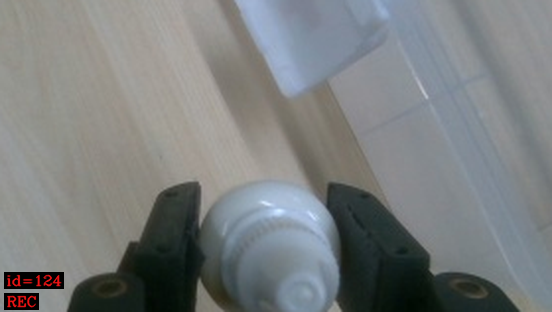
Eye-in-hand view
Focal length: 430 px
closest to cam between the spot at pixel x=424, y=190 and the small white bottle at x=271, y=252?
The small white bottle at x=271, y=252 is in front.
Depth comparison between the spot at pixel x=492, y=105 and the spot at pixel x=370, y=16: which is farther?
The spot at pixel x=492, y=105 lies farther out.
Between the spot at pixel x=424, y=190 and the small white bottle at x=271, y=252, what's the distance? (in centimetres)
Straight line: 19.3 cm.
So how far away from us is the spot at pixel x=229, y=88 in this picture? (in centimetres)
Around 23.9 cm.
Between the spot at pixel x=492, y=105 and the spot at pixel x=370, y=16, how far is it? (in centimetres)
About 14.3 cm.
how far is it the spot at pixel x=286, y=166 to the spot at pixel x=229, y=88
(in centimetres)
5.4 cm or so.
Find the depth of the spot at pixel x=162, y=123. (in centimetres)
Around 23.1 cm.
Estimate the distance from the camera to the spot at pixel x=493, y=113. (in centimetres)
Roughly 26.2 cm from the viewpoint.
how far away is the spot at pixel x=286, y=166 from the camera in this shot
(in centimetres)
I'd estimate 23.9 cm.
